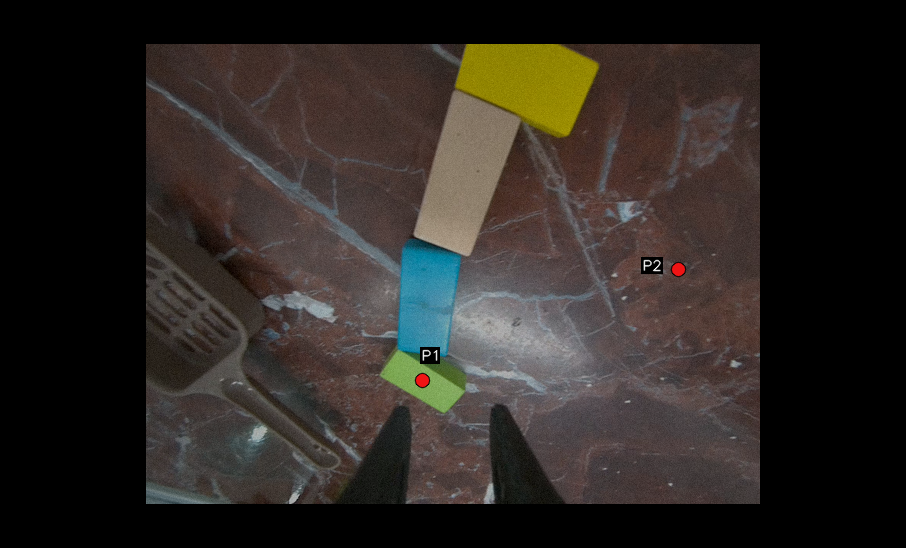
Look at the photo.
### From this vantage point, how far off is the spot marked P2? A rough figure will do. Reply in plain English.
14 cm, roughly.

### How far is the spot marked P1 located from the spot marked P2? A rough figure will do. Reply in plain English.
It's about 16 cm.

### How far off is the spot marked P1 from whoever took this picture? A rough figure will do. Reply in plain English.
Depth: 16 cm.

